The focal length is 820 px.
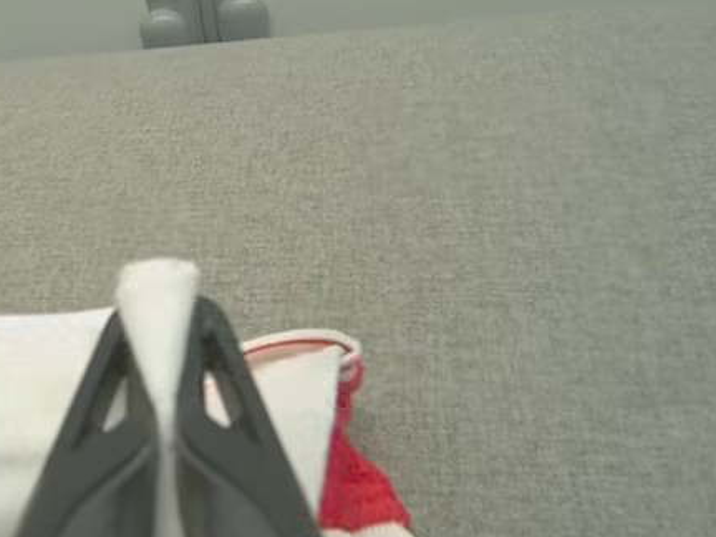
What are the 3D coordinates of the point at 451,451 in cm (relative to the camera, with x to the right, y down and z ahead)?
(2.0, 4.1, 19.5)

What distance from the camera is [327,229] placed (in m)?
0.246

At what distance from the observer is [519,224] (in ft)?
0.817

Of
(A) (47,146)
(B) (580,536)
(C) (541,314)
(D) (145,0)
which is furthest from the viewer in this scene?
(D) (145,0)

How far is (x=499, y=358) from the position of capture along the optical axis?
214 mm

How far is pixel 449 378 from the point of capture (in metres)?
0.209

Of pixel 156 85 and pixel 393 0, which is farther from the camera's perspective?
pixel 393 0

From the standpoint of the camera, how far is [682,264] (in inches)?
9.37

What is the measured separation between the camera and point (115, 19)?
609mm

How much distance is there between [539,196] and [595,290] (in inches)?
1.53

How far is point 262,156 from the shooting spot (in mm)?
272

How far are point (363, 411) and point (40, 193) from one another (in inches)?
5.29

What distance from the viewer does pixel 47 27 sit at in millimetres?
607

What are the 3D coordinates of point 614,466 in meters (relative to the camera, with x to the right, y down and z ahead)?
(0.053, 0.042, 0.195)

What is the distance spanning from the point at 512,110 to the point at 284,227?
91 mm

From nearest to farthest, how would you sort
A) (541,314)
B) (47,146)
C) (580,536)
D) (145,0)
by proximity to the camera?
(580,536)
(541,314)
(47,146)
(145,0)

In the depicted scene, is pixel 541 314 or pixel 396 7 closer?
pixel 541 314

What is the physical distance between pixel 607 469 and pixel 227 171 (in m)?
0.140

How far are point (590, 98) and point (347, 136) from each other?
0.258 ft

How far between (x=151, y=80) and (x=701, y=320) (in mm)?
201

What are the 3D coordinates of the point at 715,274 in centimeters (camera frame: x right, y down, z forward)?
(8.7, 0.1, 23.6)

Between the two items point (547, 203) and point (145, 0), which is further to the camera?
point (145, 0)

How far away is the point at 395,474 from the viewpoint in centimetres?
19.0
